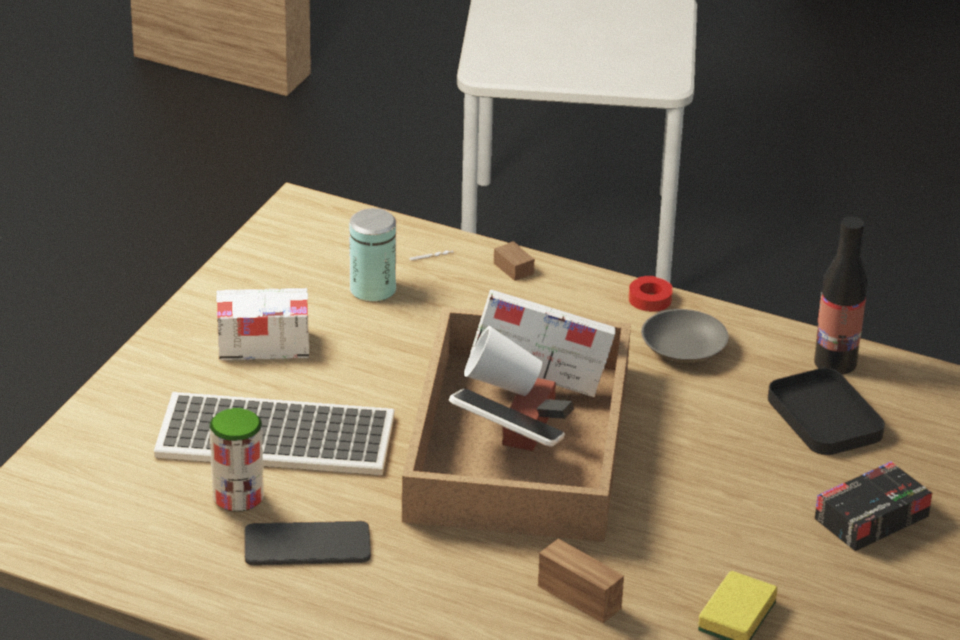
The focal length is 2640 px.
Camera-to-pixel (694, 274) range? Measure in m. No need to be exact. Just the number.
5.2
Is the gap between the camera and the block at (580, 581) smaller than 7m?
yes
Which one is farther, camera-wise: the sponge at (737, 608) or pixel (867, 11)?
pixel (867, 11)
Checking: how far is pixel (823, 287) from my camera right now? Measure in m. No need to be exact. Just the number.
3.6
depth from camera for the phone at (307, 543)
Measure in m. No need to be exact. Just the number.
3.3
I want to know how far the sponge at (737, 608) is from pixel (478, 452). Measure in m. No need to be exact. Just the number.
0.5
